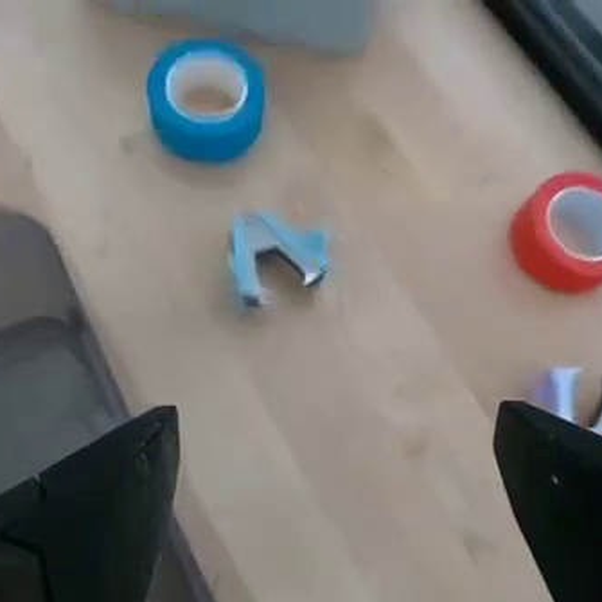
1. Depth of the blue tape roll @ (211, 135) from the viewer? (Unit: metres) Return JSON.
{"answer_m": 0.299}
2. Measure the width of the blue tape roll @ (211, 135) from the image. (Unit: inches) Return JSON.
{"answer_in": 2.4}
